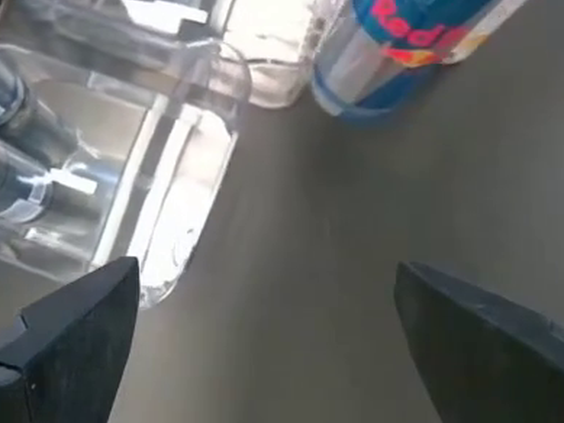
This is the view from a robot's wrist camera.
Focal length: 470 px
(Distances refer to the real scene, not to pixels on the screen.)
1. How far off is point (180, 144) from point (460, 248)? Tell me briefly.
About 0.236 m apart.
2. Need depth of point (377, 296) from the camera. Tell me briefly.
Looks like 0.374 m.
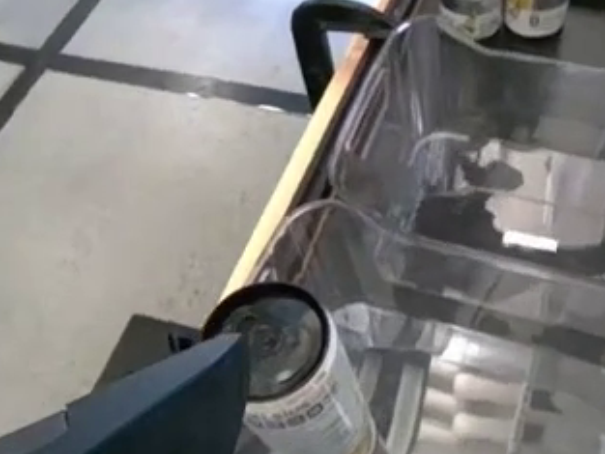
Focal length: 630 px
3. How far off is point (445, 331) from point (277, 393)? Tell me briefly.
About 0.198 m apart.
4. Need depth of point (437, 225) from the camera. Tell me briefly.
Looks like 0.467 m.
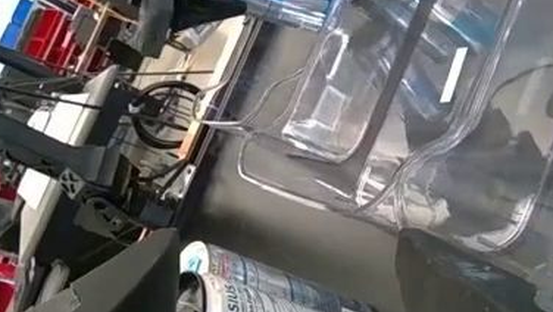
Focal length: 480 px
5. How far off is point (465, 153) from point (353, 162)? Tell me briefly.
About 0.113 m apart.
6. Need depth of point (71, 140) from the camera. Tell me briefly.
Looks like 1.004 m.
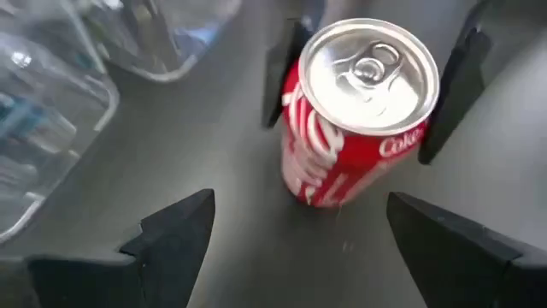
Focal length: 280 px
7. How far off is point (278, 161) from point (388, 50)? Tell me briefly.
About 0.140 m apart.
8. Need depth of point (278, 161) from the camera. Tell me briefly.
Looks like 0.236 m.
